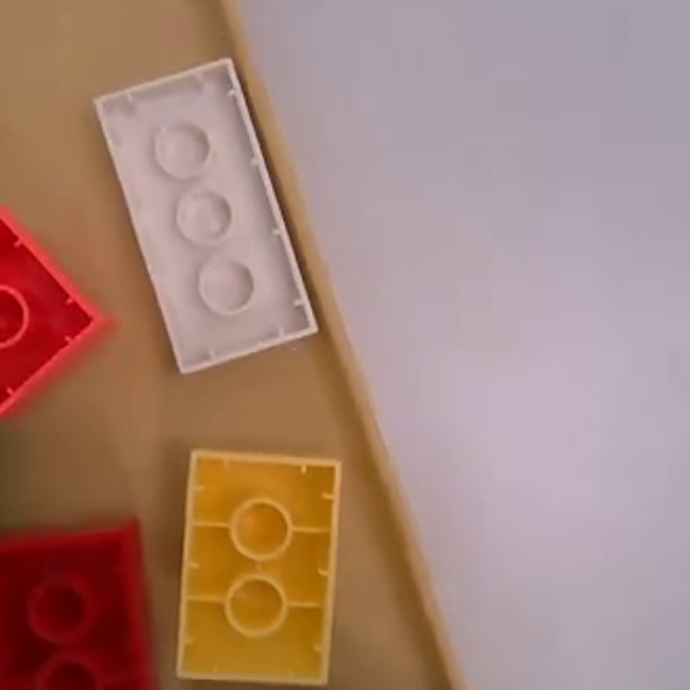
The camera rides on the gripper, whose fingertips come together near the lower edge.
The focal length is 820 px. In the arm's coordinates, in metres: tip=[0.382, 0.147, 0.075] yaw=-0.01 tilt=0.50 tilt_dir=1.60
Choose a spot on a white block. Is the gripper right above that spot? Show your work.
White block: at (204, 217)
Where the gripper would land: (320, 567)
Offset right in the picture ≈ -0.026 m
Offset up in the picture ≈ 0.077 m
Picture right, in the arm's axes = (cos(yaw), sin(yaw)) = (cos(-0.01), sin(-0.01)) = (1.000, -0.010)
Picture up, in the arm's axes = (-sin(yaw), cos(yaw)) = (0.010, 1.000)
Move = offset right * picture right + offset up * picture up = -0.026 * (1.000, -0.010) + 0.077 * (0.010, 1.000) = (-0.025, 0.077) m
Target = tip + move = (0.382, 0.147) + (-0.025, 0.077) = (0.357, 0.224) m
Length of the move = sqrt((-0.025)^2 + 0.077^2) = 0.081 m
Lined up (within 0.02 m)? 0.081 >= 0.02, so no
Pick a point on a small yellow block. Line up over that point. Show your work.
Small yellow block: at (261, 567)
Where the gripper would land: (320, 567)
Offset right in the picture ≈ -0.013 m
Offset up in the picture ≈ 0.000 m
Picture right, in the arm's axes = (cos(yaw), sin(yaw)) = (cos(-0.01), sin(-0.01)) = (1.000, -0.010)
Picture up, in the arm's axes = (-sin(yaw), cos(yaw)) = (0.010, 1.000)
Move = offset right * picture right + offset up * picture up = -0.013 * (1.000, -0.010) + 0.000 * (0.010, 1.000) = (-0.013, 0.000) m
Target = tip + move = (0.382, 0.147) + (-0.013, 0.000) = (0.369, 0.147) m
Length of the move = sqrt((-0.013)^2 + 0.000^2) = 0.013 m
Lined up before the move (within 0.02 m)? 0.013 < 0.02, so yes
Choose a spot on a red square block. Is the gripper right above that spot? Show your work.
Red square block: at (1, 317)
Where the gripper would land: (320, 567)
Offset right in the picture ≈ -0.067 m
Offset up in the picture ≈ 0.053 m
Picture right, in the arm's axes = (cos(yaw), sin(yaw)) = (cos(-0.01), sin(-0.01)) = (1.000, -0.010)
Picture up, in the arm's axes = (-sin(yaw), cos(yaw)) = (0.010, 1.000)
Move = offset right * picture right + offset up * picture up = -0.067 * (1.000, -0.010) + 0.053 * (0.010, 1.000) = (-0.066, 0.054) m
Target = tip + move = (0.382, 0.147) + (-0.066, 0.054) = (0.316, 0.201) m
Length of the move = sqrt((-0.066)^2 + 0.054^2) = 0.085 m
Lined up (within 0.02 m)? 0.085 >= 0.02, so no
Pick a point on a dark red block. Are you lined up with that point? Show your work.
Dark red block: at (72, 680)
Where the gripper would land: (320, 567)
Offset right in the picture ≈ -0.053 m
Offset up in the picture ≈ -0.024 m
Picture right, in the arm's axes = (cos(yaw), sin(yaw)) = (cos(-0.01), sin(-0.01)) = (1.000, -0.010)
Picture up, in the arm's axes = (-sin(yaw), cos(yaw)) = (0.010, 1.000)
Move = offset right * picture right + offset up * picture up = -0.053 * (1.000, -0.010) + (-0.024) * (0.010, 1.000) = (-0.053, -0.023) m
Target = tip + move = (0.382, 0.147) + (-0.053, -0.023) = (0.329, 0.124) m
Length of the move = sqrt((-0.053)^2 + (-0.023)^2) = 0.058 m
Lined up (within 0.02 m)? 0.058 >= 0.02, so no
